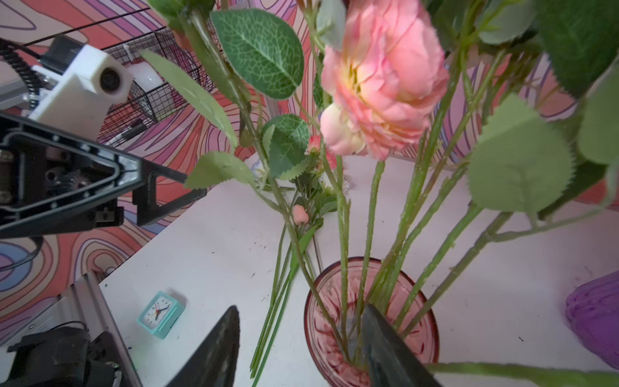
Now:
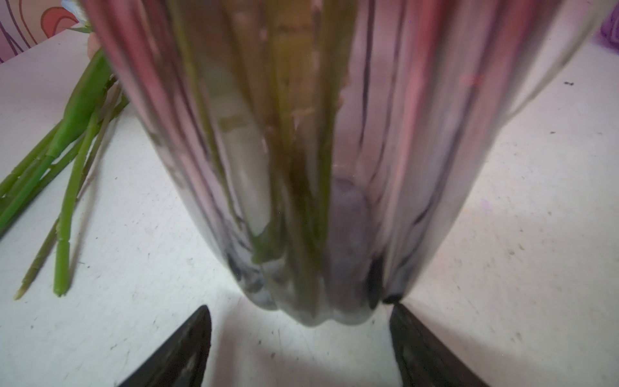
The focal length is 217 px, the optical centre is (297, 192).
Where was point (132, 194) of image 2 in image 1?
[287, 313]
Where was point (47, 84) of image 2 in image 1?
[243, 211]
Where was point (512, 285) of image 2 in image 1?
out of view
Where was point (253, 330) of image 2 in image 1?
out of view
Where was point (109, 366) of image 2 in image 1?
out of view
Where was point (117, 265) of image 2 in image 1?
[282, 349]
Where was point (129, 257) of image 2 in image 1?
[286, 347]
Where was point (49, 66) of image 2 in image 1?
[242, 194]
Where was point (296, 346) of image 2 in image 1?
out of view
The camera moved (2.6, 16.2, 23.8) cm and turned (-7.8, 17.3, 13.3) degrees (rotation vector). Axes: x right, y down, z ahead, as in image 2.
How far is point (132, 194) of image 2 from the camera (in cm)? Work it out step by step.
Match in image 1: (287, 313)
Lens distortion: small, but non-square pixels can throw off triangulation
Depth by eye ≈ 15.9 cm
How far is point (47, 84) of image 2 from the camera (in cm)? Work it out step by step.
Match in image 1: (243, 211)
Lens distortion: small
Corrected for the turn = (243, 211) rotated by (7.8, -17.3, -13.3) degrees = (170, 204)
Shift in x = 170 - 47 = 123 px
Pixels from centre = 170 - 297 = -127 px
Depth = (focal length × move right - pixels from centre × move ahead) / shift = (217 × 2.6 - (-127) × 23.8) / 123 = (564.2 - (-3022.6)) / 123 = 3586.8 / 123 = 29.2 cm
